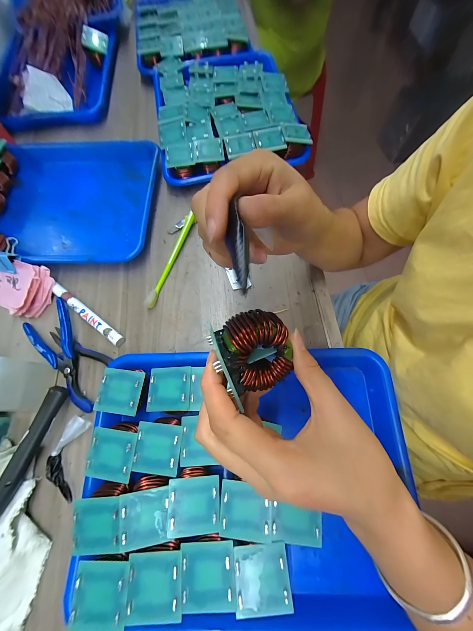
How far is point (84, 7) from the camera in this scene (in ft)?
2.034

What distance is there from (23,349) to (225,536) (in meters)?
0.345

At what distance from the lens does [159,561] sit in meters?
0.207

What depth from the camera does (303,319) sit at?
32.7 centimetres

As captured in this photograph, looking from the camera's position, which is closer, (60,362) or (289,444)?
(289,444)

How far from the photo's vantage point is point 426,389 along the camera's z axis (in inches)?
8.65

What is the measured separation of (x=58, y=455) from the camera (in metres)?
0.277

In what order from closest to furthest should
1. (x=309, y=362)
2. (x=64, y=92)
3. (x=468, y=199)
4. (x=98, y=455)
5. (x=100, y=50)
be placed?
(x=309, y=362) → (x=468, y=199) → (x=98, y=455) → (x=64, y=92) → (x=100, y=50)

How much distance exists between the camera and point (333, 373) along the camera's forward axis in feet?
0.945

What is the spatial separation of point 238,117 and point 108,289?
366 millimetres

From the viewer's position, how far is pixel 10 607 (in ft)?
0.757

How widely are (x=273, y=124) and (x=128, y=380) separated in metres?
0.448

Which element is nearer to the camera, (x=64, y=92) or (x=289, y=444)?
(x=289, y=444)

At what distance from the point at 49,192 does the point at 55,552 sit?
542 mm

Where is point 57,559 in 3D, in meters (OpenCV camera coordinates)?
(-0.187, 0.255, 0.249)

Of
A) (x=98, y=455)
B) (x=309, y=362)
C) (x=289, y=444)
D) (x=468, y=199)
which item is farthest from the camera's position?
(x=98, y=455)

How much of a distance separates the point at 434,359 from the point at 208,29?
0.835 m

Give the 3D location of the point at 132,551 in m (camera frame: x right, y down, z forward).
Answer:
(-0.092, 0.208, 0.210)

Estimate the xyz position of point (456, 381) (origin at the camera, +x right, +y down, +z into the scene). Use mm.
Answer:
(179, 53, 193)

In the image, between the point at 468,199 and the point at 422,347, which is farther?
the point at 422,347

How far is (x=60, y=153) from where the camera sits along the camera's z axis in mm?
451

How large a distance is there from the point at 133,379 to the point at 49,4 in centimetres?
93.9

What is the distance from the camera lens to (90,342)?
12.85 inches
